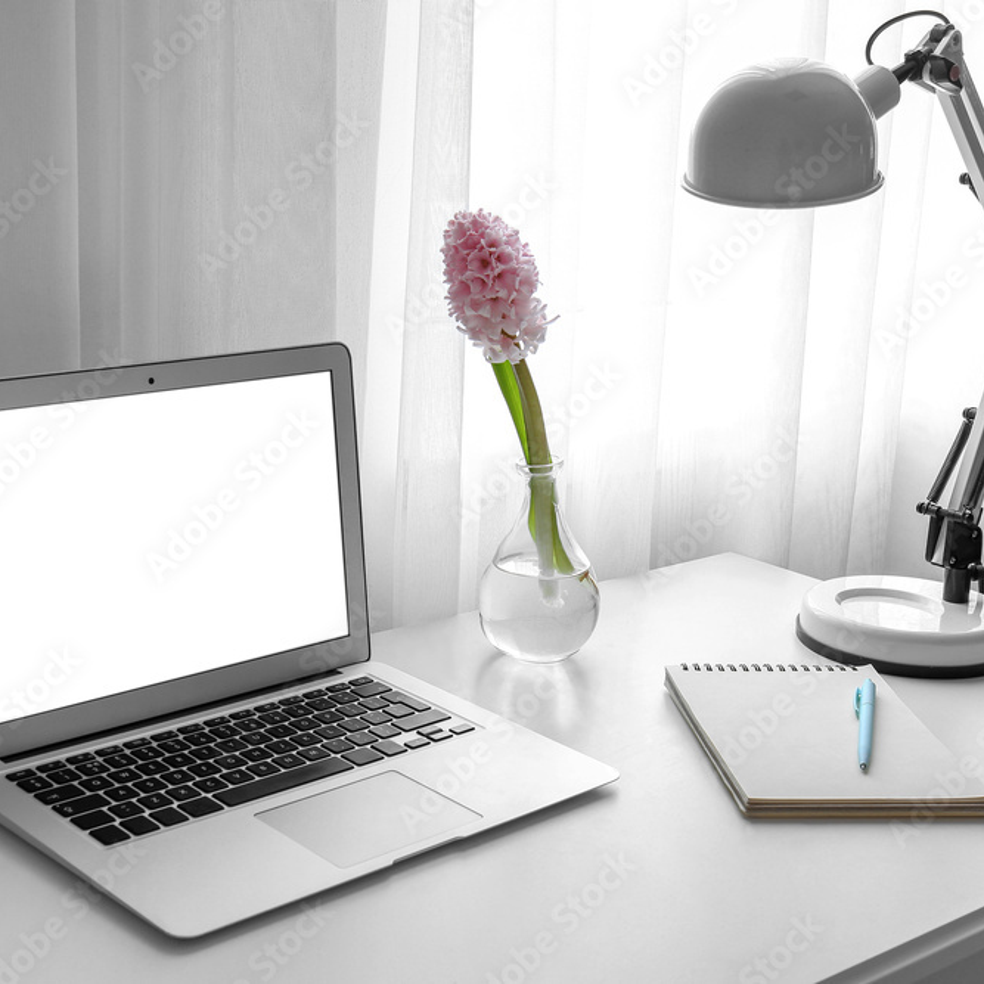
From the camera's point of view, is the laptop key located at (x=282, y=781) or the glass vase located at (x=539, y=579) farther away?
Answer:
The glass vase
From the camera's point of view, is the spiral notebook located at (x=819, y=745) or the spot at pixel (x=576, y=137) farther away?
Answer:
The spot at pixel (x=576, y=137)
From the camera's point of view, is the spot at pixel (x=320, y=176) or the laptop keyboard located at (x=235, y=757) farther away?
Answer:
The spot at pixel (x=320, y=176)
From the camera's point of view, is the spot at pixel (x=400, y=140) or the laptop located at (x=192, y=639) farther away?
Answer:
The spot at pixel (x=400, y=140)
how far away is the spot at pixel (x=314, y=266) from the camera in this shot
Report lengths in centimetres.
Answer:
142.0 centimetres
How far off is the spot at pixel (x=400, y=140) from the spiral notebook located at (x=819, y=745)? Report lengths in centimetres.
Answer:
52.1 centimetres
